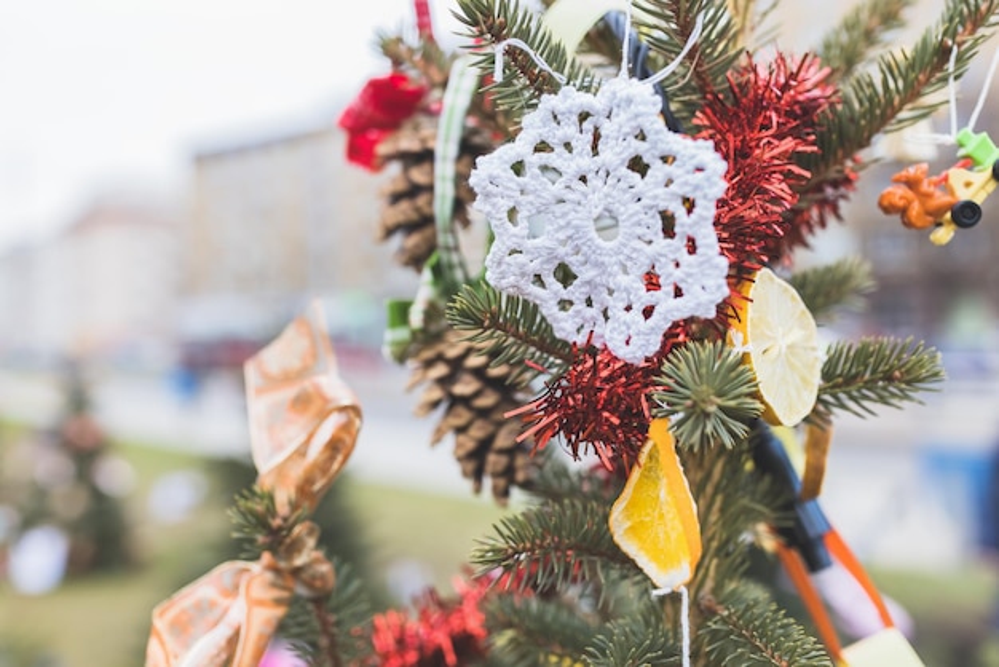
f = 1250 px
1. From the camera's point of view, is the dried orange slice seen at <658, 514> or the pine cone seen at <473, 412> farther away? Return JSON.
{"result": "pine cone"}
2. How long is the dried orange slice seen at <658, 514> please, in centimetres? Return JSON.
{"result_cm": 5.7}
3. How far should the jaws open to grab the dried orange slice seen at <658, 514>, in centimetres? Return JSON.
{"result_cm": 2.9}
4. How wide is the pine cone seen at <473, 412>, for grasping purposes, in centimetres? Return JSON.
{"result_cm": 4.0}
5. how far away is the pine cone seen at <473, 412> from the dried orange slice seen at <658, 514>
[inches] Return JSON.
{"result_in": 4.7}
